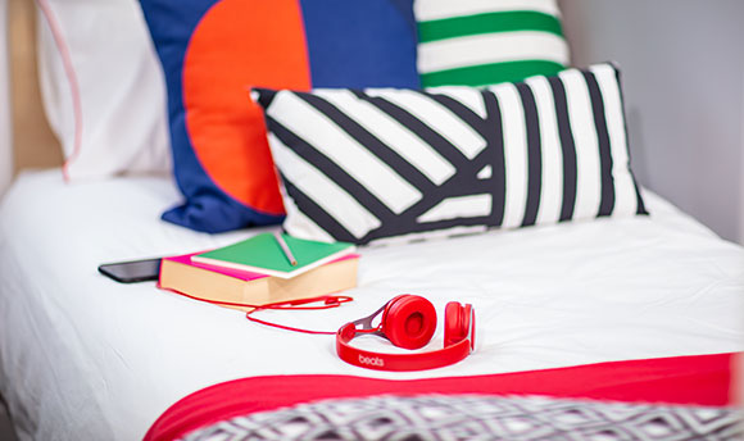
est. length of the pink book cover at x=230, y=269 - 0.8 feet
the headphone headband at x=405, y=359 measured length - 0.5 feet
the black smartphone observed depth - 5.1 feet
